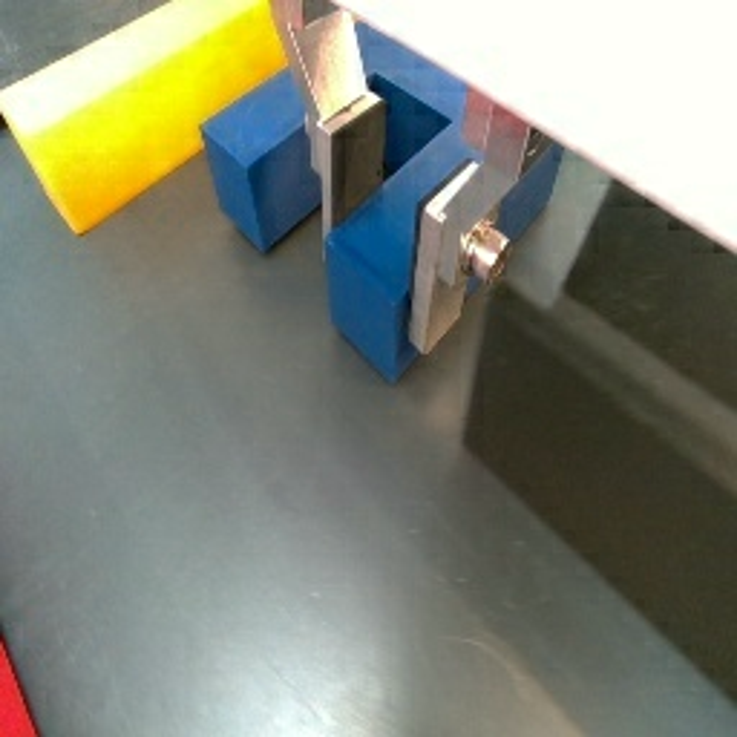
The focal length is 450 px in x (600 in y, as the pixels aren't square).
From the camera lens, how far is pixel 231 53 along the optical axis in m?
0.215

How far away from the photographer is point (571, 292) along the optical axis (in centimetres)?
15.7

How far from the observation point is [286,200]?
0.193 meters

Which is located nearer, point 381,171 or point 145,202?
point 381,171

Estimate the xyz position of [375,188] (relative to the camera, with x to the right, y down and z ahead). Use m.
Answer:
(0.006, -0.050, 0.162)

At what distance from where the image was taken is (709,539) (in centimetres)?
11.6

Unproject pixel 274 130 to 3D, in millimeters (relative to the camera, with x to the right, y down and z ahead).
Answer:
(-34, -73, 182)

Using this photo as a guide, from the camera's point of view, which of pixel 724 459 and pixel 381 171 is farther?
pixel 381 171

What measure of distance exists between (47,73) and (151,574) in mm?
170

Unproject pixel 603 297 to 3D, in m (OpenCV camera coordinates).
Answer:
(0.082, -0.019, 0.151)

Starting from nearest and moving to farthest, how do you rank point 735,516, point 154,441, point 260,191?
point 735,516
point 154,441
point 260,191

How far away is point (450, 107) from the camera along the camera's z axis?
186mm

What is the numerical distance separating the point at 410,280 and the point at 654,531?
0.279 feet

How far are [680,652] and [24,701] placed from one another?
164 millimetres

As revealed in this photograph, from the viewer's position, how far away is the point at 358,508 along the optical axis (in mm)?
133

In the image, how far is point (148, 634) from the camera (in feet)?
0.393

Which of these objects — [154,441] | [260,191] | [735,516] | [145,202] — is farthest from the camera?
[145,202]

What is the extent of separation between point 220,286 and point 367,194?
6.5 cm

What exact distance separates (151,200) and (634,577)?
0.216 metres

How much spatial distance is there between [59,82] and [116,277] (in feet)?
0.220

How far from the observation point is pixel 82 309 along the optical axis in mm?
177

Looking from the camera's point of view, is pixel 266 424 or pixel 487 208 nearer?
pixel 487 208

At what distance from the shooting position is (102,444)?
0.148m
